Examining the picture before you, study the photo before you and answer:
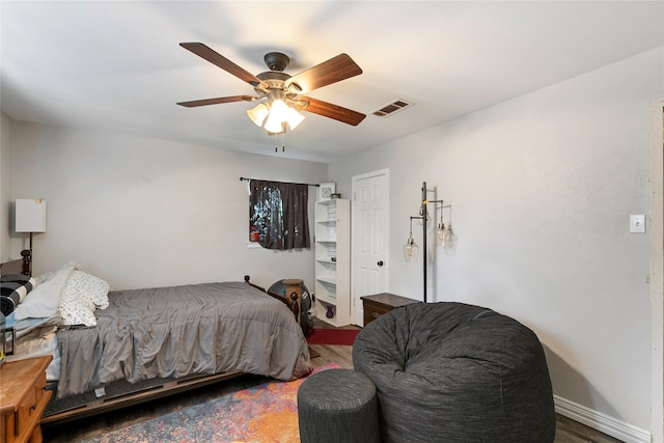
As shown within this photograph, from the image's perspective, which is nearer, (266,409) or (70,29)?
(70,29)

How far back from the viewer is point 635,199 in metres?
1.93

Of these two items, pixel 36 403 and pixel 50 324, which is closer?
pixel 36 403

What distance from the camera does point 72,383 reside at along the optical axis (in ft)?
6.63

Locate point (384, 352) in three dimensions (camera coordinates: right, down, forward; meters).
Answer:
(0.33, 0.83, 1.96)

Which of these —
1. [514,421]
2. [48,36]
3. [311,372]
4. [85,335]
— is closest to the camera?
[514,421]

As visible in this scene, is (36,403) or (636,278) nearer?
(36,403)

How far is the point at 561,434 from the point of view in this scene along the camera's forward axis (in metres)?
2.05

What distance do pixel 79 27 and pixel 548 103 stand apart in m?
3.07

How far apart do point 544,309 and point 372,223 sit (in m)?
2.13

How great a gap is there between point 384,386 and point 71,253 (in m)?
3.48

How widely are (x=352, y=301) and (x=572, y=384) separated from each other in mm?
2628

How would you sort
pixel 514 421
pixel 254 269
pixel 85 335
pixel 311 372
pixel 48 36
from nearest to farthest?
pixel 514 421 < pixel 48 36 < pixel 85 335 < pixel 311 372 < pixel 254 269

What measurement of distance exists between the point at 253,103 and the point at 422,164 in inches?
73.1

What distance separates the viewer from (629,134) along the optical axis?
77.1 inches

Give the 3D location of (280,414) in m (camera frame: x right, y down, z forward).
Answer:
(-0.38, 1.43, 2.29)

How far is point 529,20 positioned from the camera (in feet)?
5.27

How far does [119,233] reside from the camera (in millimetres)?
3492

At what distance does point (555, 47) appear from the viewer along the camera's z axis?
184 cm

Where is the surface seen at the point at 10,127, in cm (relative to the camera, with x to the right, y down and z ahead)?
(-312, -92, 301)

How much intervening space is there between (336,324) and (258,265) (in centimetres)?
137

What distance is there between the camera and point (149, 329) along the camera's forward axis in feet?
7.57

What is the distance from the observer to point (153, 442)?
6.55 ft
